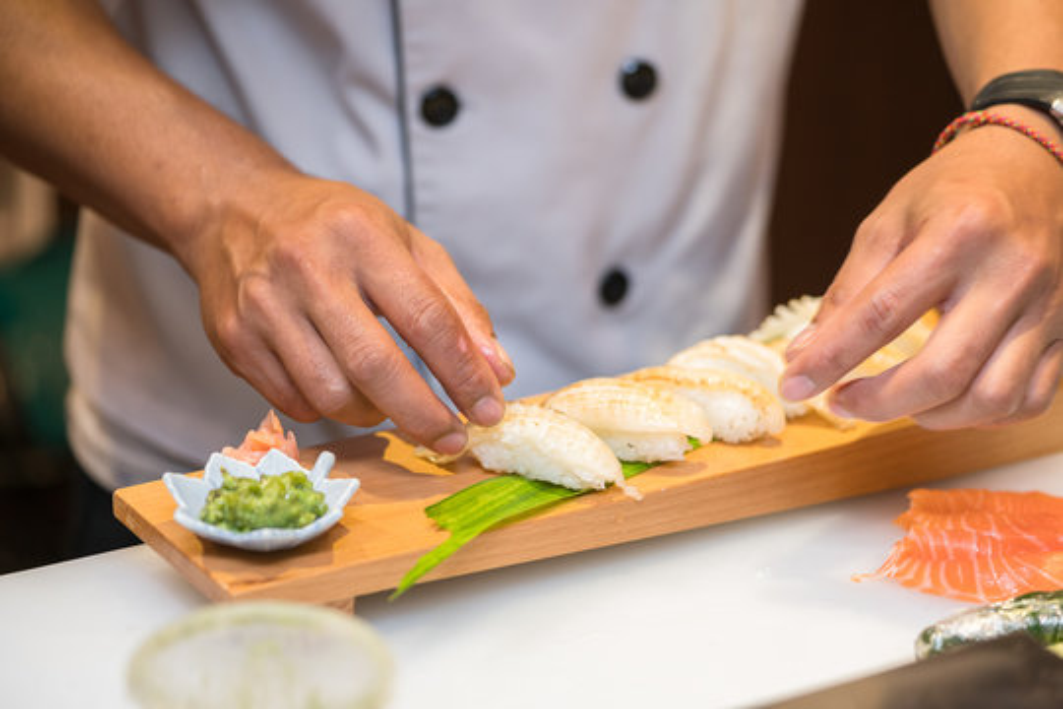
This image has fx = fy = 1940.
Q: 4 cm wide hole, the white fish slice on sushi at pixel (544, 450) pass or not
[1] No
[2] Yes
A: [2]
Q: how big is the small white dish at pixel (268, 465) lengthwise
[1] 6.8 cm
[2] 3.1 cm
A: [1]
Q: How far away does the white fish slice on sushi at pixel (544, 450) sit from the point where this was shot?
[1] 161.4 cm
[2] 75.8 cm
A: [2]
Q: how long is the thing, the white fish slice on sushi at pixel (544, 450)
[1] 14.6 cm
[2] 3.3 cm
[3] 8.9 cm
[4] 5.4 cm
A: [3]
